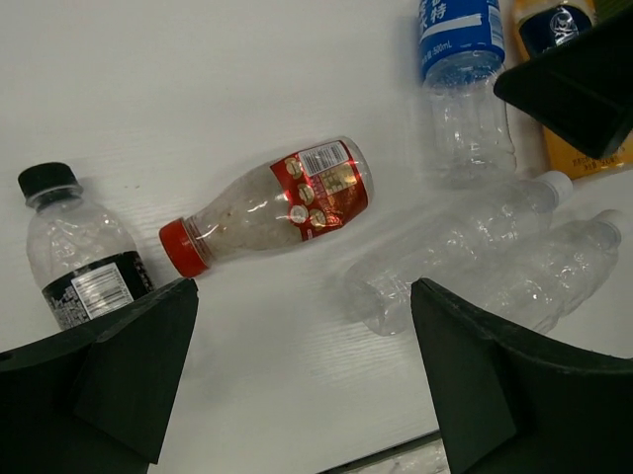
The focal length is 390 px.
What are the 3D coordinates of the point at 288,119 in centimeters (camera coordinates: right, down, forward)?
(-2.5, -9.8, 30.9)

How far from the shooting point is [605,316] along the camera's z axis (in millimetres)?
376

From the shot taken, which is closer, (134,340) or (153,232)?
(134,340)

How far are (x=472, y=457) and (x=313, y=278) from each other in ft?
0.710

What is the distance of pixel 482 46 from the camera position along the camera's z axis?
29.0 centimetres

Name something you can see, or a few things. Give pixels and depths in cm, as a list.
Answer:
- dark-labelled bottle (84, 266): 21.6 cm
- red-labelled bottle (277, 202): 25.3 cm

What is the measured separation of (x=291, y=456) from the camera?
0.289 metres

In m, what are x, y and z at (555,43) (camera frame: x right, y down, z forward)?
(0.201, -0.170, 0.327)

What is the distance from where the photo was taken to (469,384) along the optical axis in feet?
0.309

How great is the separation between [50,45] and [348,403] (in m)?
0.341

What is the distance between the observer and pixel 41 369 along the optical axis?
69 mm

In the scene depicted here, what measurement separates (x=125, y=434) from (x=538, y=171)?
0.393 m

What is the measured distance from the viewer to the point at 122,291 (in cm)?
22.1

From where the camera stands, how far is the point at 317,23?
0.323m

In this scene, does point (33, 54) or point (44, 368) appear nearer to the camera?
point (44, 368)

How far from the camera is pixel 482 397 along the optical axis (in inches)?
3.42

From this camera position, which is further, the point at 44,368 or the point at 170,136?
the point at 170,136

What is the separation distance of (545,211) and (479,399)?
28.1 cm
